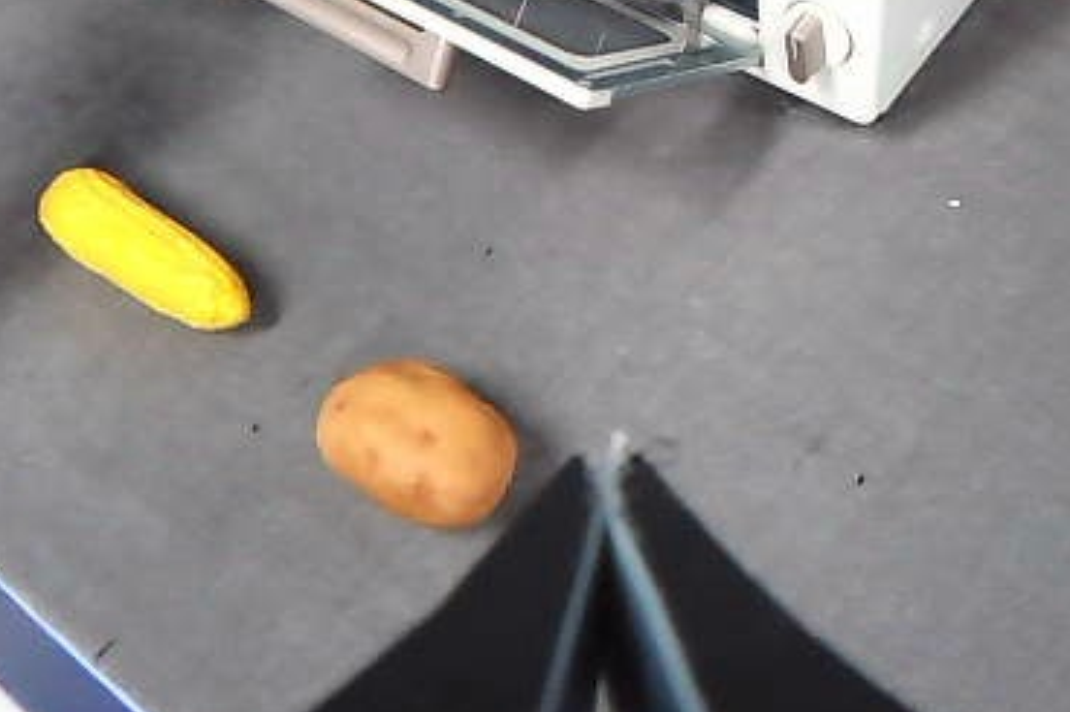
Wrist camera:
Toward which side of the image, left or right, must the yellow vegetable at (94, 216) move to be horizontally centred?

right

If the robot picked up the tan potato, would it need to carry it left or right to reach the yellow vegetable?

left

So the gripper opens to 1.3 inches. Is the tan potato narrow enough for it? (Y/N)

N

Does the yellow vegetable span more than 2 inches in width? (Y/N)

N

